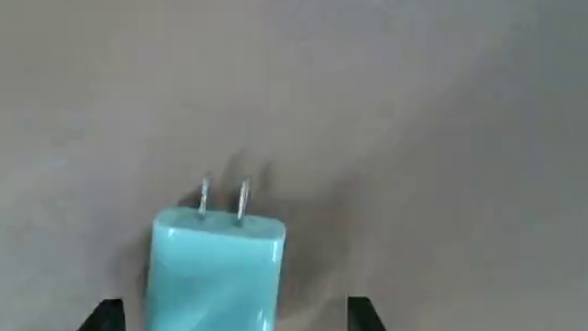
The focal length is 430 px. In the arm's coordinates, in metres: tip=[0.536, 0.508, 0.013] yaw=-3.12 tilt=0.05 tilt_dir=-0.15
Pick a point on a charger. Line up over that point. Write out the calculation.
Charger: pixel (215, 258)
Where the gripper would land: (239, 304)
Gap right in the image ≈ -0.004 m
Gap up in the image ≈ 0.027 m
Image right, in the arm's axes = (cos(yaw), sin(yaw)) = (cos(-3.12), sin(-3.12)) = (-1.000, -0.022)
Image up, in the arm's axes = (-sin(yaw), cos(yaw)) = (0.022, -1.000)
Move = gap right · image right + gap up · image up = -0.004 · (-1.000, -0.022) + 0.027 · (0.022, -1.000) = (0.005, -0.027) m
New position = tip + move = (0.536, 0.508) + (0.005, -0.027) = (0.541, 0.481) m
Length of the move = √(0.005² + (-0.027)²) = 0.027 m
Lined up before moving (within 0.02 m)? 0.027 ≥ 0.02, so no
